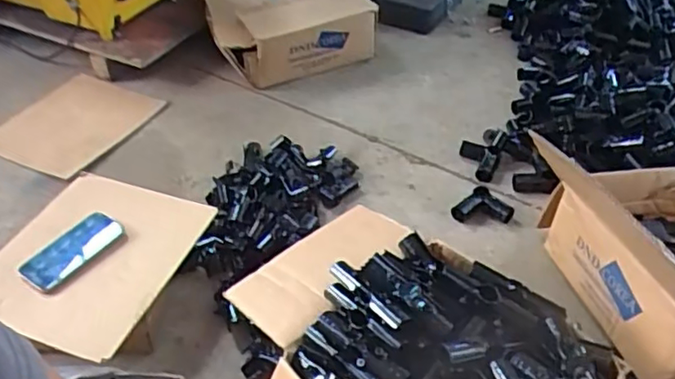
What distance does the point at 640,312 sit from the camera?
2.657ft

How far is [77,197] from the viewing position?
1031 millimetres

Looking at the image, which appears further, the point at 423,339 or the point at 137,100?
the point at 137,100

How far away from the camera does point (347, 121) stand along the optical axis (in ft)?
4.39

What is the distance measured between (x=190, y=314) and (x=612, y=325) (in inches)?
24.52

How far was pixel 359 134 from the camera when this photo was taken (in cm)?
132.0

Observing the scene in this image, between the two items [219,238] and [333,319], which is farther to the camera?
[219,238]

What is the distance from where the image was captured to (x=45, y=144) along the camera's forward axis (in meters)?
1.30

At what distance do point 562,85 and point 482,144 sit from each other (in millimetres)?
246

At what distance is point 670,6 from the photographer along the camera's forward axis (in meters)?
1.61

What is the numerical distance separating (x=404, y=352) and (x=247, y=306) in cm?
22.7

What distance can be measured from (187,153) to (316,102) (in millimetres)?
308

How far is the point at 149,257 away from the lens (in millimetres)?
926

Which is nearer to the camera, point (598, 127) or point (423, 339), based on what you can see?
point (423, 339)

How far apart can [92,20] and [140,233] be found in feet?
2.46

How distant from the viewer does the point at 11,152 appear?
1.27m

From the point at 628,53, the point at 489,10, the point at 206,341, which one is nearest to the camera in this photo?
the point at 206,341

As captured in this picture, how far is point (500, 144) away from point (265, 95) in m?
0.55

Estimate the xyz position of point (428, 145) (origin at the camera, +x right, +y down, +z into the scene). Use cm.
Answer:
(18.9, -9.1, 128.5)

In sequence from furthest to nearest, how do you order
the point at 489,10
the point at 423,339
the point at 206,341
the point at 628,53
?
the point at 489,10 > the point at 628,53 > the point at 206,341 > the point at 423,339

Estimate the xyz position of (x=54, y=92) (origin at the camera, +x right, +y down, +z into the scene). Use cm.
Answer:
(-69.0, -23.6, 151.1)

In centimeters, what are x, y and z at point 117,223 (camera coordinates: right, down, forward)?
(-34.2, 5.3, 96.2)

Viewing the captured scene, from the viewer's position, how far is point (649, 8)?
151.9cm
